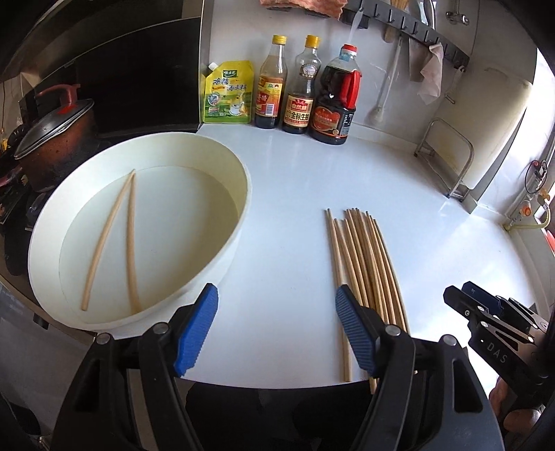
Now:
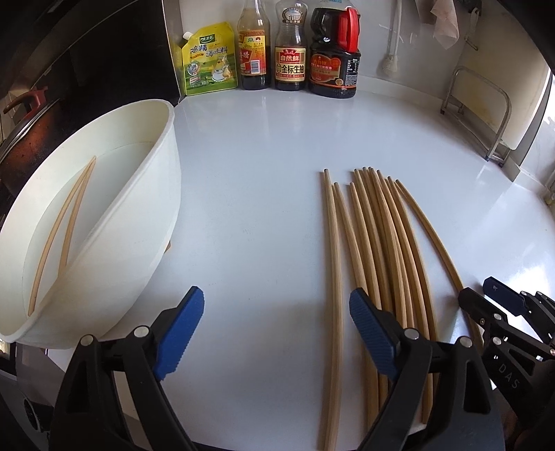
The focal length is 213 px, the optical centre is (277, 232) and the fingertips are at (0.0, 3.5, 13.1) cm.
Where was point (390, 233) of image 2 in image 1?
[371, 256]
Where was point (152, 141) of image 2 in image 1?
[190, 167]
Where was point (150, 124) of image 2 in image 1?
[186, 152]
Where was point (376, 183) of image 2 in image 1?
[361, 219]
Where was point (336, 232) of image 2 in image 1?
[339, 256]
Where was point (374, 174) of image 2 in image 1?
[359, 213]
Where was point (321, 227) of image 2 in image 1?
[328, 250]
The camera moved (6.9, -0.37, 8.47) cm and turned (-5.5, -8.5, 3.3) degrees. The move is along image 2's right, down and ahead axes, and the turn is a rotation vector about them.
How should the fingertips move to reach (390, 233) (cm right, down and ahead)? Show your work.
In image 1: (371, 256)
Lens distortion: large, but it mostly cancels out here
Corrected for the turn = (371, 256) rotated by (5.5, 8.5, -3.3) degrees = (412, 230)
Parallax in x = 412 - 390 = 22 px
Pixels from centre = 412 - 277 = 135 px
Depth = (focal length * move right - pixels from centre * move ahead) / parallax = (213 * 6.9 - 135 * 8.47) / 22 = (1469.7 - 1143.45) / 22 = 326.25 / 22 = 14.8 cm
Right of the camera ~ 8.8 cm
Down from the camera ~ 0.1 cm
From the fingertips = (right, down, depth) - fingertips = (8.8, 0.1, 14.8) - (0.0, 3.5, 13.1) = (8.8, -3.4, 1.7) cm
Between the fingers? no
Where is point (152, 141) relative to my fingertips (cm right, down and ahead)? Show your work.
In image 1: (190, 167)
Lens distortion: too large to triangulate
Depth by eye ~ 21.2 cm
Right of the camera ~ -15.4 cm
Down from the camera ~ -11.2 cm
From the fingertips = (right, down, depth) - fingertips = (-15.4, -11.2, 21.2) - (0.0, 3.5, 13.1) = (-15.4, -14.7, 8.1) cm
Between the fingers? no
